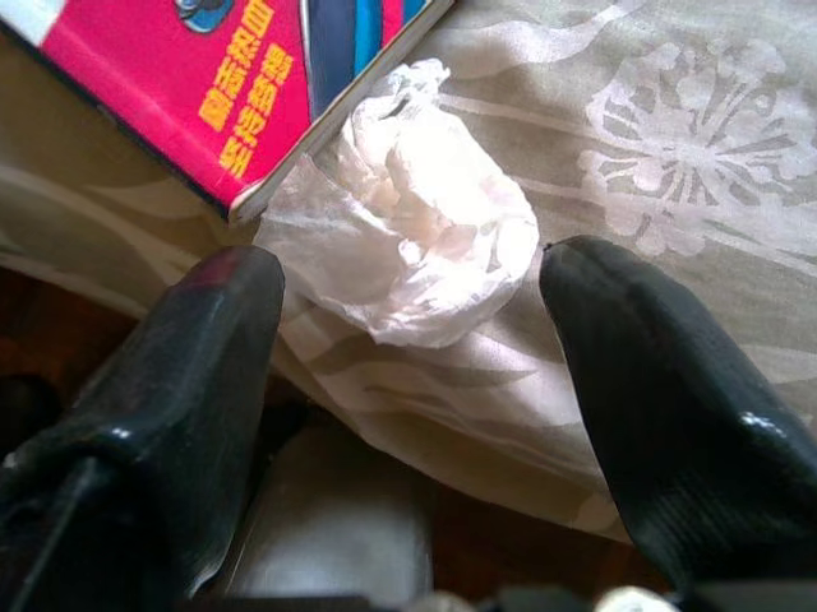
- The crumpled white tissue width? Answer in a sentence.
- For the crumpled white tissue, the width is 52 mm.
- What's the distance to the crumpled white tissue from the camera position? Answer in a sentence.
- The camera sees the crumpled white tissue at a depth of 111 mm.
